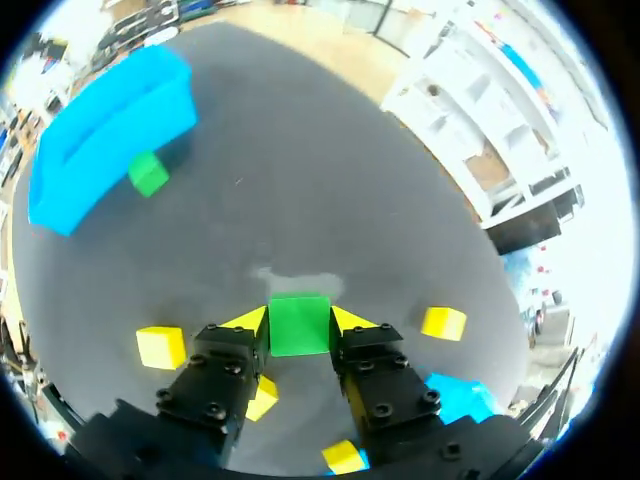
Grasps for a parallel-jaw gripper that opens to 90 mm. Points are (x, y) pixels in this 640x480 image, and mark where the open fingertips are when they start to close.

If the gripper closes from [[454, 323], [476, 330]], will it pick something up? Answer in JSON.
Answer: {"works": false, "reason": "misses"}

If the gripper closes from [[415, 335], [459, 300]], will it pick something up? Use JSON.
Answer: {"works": true}

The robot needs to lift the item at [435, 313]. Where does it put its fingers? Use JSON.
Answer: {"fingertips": [[432, 359], [446, 287]]}

